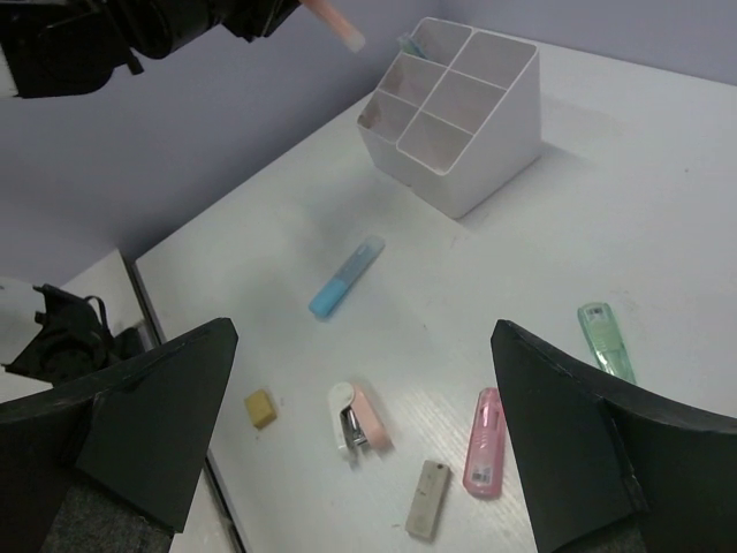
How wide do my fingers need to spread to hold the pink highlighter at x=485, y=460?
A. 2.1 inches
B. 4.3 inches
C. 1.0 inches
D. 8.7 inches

C.

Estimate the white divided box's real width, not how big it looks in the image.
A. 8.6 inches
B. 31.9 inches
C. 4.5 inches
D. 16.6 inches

A.

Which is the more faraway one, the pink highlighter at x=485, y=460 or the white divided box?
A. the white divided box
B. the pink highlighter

A.

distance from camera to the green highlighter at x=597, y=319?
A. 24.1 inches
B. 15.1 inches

B.

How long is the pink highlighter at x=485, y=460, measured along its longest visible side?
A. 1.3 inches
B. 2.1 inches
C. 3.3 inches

C.

